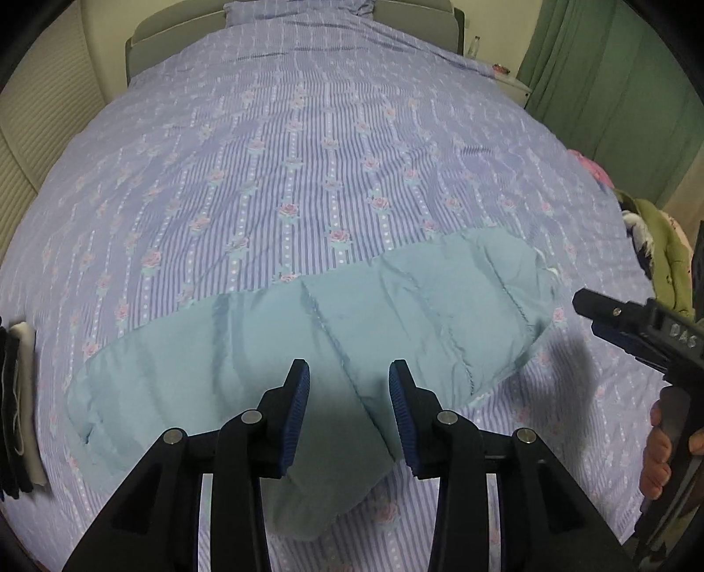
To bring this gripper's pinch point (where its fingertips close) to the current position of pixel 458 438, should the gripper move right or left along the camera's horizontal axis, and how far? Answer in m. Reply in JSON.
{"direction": "right", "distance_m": 0.031}

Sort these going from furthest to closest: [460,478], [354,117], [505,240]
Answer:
[354,117]
[505,240]
[460,478]

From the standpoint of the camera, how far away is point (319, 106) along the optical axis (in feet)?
1.229

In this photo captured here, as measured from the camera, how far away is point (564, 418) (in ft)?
0.691

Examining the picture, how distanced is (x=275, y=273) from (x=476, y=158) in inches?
14.24

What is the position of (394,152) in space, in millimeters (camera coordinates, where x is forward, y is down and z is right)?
(341, -207, 65)

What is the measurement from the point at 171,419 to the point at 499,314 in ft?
0.873

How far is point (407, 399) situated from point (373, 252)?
0.197 meters

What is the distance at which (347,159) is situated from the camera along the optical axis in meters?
0.326

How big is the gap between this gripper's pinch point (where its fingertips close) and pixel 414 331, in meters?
0.076

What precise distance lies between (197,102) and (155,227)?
0.394m

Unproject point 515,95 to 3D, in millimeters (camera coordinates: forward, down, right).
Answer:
(1175, -1379, 1133)

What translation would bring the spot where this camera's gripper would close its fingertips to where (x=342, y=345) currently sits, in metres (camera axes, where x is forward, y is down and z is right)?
(0.050, -0.003, -0.004)

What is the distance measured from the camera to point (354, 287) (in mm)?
196

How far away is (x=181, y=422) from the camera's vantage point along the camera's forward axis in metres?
0.147

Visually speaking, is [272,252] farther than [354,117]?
No

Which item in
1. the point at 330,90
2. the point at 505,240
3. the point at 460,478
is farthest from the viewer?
the point at 330,90

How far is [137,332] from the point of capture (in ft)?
0.523

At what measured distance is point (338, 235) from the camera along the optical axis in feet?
0.893

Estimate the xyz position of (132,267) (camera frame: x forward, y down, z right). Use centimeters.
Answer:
(23.8, -3.7, -24.9)

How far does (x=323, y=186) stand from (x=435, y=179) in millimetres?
151

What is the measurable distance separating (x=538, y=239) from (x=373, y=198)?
0.241m

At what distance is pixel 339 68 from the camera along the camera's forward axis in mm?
509

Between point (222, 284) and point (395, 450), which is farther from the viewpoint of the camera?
point (222, 284)

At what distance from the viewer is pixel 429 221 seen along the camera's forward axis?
0.292m

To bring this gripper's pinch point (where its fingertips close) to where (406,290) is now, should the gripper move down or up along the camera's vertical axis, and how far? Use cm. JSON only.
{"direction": "up", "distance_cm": 4.1}

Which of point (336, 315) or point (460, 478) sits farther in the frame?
point (336, 315)
